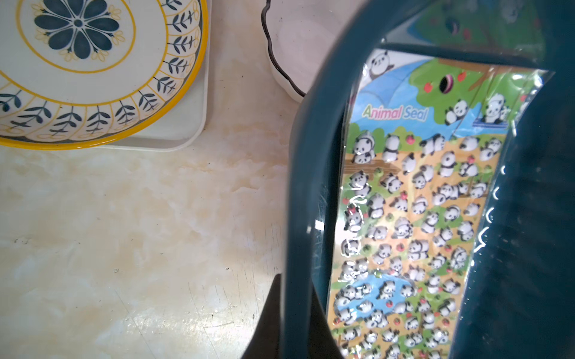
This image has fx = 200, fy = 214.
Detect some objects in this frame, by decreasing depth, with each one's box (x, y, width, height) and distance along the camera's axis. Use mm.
white rectangular tray: [101, 0, 112, 151]; 187 mm
panda sticker sheet: [328, 49, 219, 310]; 96 mm

